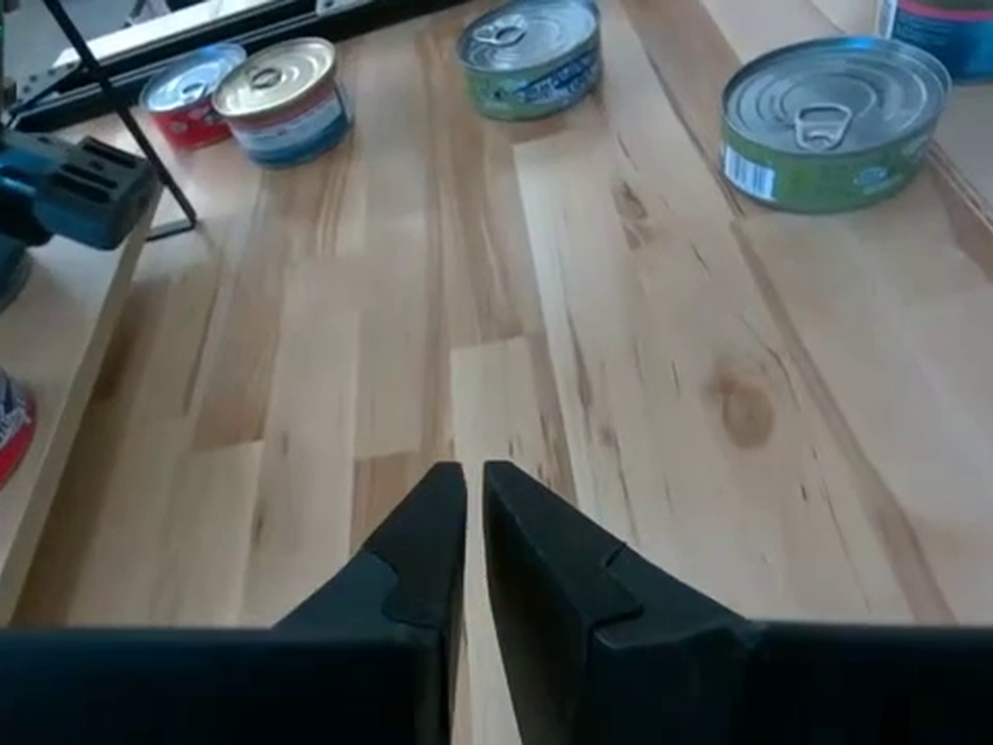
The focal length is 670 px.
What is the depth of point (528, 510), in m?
0.085
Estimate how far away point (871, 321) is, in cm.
25.1
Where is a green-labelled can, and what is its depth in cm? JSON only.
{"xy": [834, 104], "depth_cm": 28.4}
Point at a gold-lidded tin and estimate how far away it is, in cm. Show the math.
Location: (278, 100)
Edge pixels: (228, 123), (338, 87)
Span in pixels = √((338 - 228)² + (123 - 87)²) = 116 px
Real span ≈ 7.3 cm
Depth = focal length · real span / span in pixels = 670 · 7.3 / 116 = 42.2 cm
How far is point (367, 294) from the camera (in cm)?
34.2
